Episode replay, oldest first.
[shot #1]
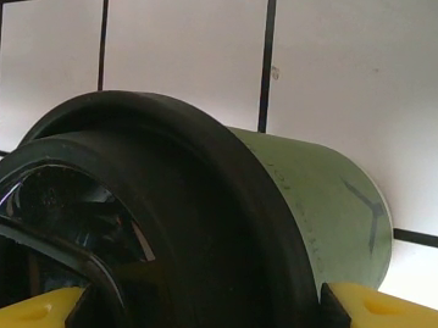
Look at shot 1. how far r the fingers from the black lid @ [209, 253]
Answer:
The black lid @ [209, 253] sits 0.021 m from the gripper's fingertips.
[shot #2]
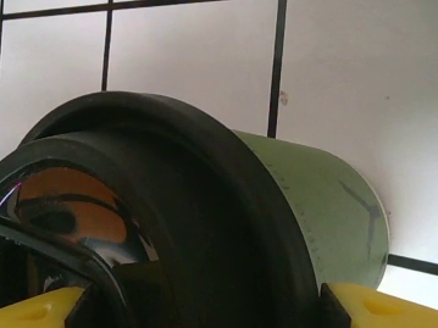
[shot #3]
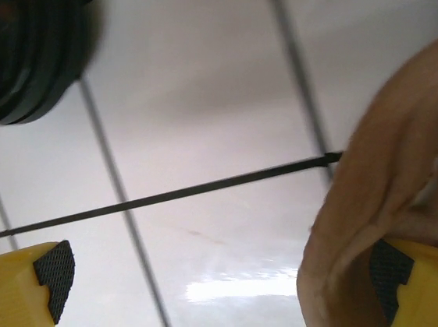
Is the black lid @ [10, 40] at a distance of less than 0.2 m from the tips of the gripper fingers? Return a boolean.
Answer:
True
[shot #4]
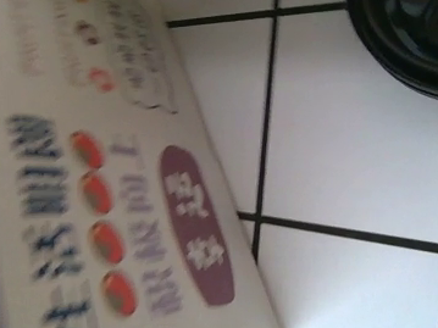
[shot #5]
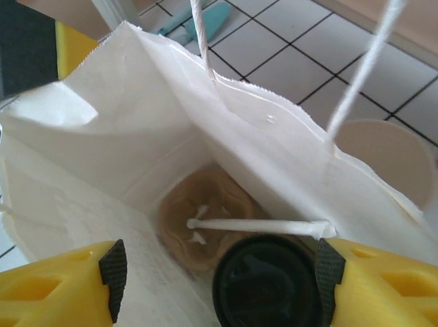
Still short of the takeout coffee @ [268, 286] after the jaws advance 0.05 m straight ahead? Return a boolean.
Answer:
True
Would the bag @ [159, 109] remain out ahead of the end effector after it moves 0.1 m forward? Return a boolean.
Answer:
True
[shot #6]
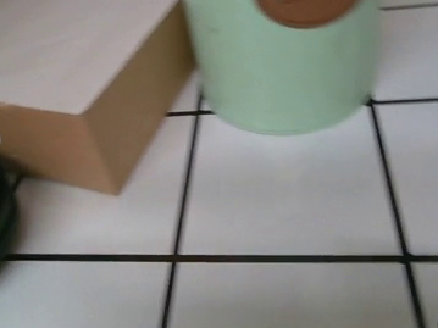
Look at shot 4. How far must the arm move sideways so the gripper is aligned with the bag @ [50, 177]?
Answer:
To be in line with the bag @ [50, 177], the fingertips should slide 0.048 m left.
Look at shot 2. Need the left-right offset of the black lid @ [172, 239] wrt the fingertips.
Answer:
The lateral offset of the black lid @ [172, 239] from the gripper fingertips is 0.006 m left.
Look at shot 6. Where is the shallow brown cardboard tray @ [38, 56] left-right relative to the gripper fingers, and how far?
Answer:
To line the gripper up with the shallow brown cardboard tray @ [38, 56], it needs to move 0.106 m left.
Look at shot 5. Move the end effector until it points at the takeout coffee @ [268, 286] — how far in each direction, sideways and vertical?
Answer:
Centering the claw on the takeout coffee @ [268, 286] means moving it 0.040 m right and 0.131 m down.
